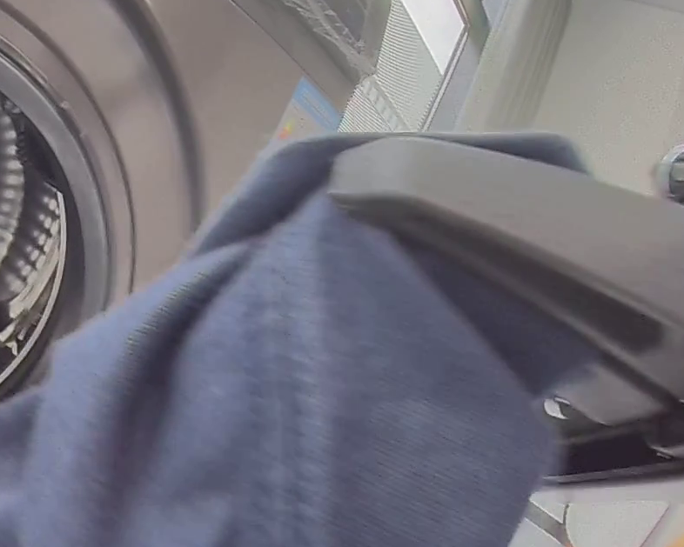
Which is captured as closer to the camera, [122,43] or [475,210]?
[475,210]

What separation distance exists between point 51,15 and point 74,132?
65mm

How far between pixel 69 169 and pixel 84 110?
35 millimetres

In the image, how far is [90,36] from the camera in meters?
0.207

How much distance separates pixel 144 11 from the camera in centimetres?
22.4

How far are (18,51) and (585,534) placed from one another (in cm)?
199.2

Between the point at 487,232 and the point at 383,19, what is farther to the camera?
the point at 383,19

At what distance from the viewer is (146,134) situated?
256mm

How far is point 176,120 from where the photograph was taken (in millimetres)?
267

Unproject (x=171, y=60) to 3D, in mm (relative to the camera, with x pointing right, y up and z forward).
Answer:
(-93, 131, 248)

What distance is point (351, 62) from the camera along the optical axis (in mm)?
362

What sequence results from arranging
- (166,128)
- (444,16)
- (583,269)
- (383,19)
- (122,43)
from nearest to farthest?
(583,269), (122,43), (166,128), (383,19), (444,16)

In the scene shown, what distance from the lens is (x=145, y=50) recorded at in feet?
0.768

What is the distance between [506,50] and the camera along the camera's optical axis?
6.445ft

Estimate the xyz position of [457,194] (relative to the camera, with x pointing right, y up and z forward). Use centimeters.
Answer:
(1.6, 1.1, 6.6)

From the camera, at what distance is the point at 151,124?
257mm

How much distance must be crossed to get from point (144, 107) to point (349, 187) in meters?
0.229

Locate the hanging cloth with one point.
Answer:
[230,517]
